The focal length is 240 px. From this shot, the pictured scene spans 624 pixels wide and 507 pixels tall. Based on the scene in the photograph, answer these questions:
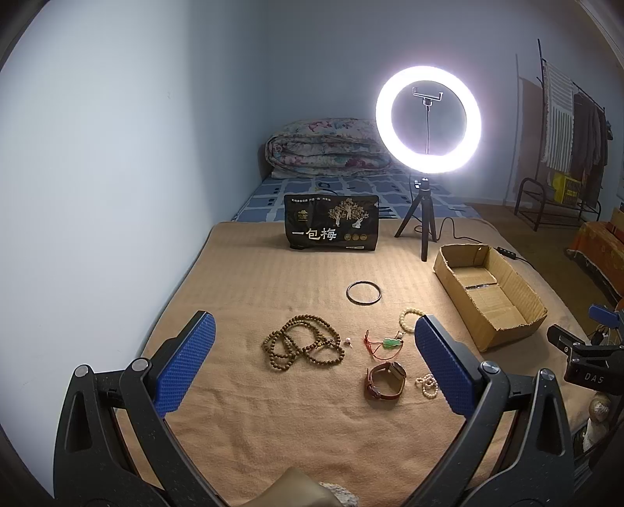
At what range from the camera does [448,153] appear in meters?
0.478

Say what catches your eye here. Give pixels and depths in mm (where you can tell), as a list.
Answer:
- small tripod [423, 218]: 567 mm
- folded quilt [328, 148]: 1235 mm
- pale bead bracelet [410, 318]
- tan blanket [273, 421]: 257 mm
- pearl strand [428, 384]
- brown-strap watch [385, 380]: 304 mm

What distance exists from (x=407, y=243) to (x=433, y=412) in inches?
18.64

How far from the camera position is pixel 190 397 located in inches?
10.84

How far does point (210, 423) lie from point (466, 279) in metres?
0.573

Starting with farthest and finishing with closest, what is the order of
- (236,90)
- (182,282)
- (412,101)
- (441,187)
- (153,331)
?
(441,187) > (236,90) > (182,282) > (412,101) > (153,331)

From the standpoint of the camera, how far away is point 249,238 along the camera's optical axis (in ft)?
2.256

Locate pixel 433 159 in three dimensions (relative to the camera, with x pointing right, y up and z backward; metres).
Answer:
(0.289, 0.207, -0.497)

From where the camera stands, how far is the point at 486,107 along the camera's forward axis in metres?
1.400

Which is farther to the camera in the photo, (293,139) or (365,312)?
(293,139)

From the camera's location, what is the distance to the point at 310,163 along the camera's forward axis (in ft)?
4.152

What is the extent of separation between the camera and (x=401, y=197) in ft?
3.331

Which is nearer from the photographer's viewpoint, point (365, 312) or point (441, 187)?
point (365, 312)

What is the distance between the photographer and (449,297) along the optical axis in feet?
1.441

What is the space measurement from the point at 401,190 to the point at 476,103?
28.52 inches

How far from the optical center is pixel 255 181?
1195 millimetres

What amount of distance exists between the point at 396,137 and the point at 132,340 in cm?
70.1

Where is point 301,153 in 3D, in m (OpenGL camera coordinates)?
(-0.061, 0.503, -1.239)
